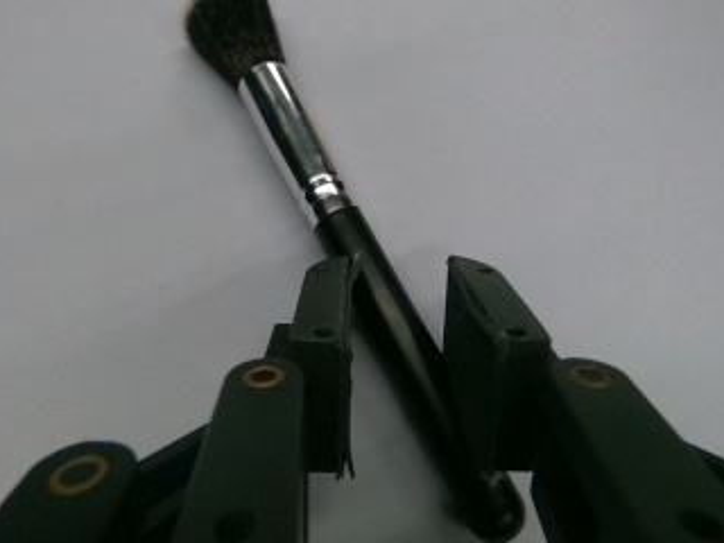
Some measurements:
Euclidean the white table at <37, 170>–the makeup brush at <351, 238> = 3.3 inches
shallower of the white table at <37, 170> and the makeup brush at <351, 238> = The makeup brush
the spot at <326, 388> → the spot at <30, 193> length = 3.7 inches
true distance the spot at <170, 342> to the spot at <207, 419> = 0.7 inches
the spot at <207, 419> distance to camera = 3.9 inches
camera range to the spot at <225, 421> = 2.4 inches
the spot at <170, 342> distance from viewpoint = 4.1 inches
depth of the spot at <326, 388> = 2.8 inches
